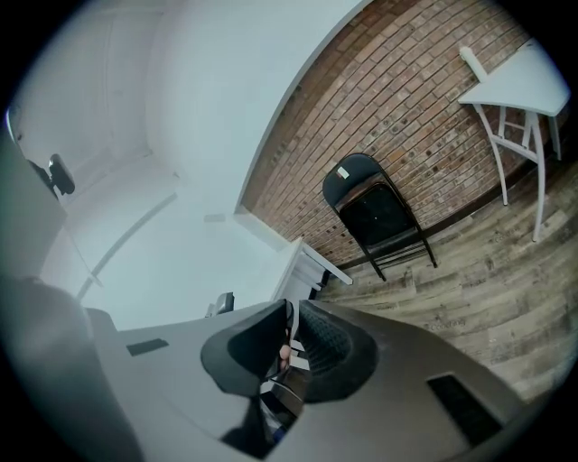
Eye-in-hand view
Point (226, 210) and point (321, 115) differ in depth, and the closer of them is point (321, 115).
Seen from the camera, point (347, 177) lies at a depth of 784 millimetres.
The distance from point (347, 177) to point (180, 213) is 1518 millimetres.
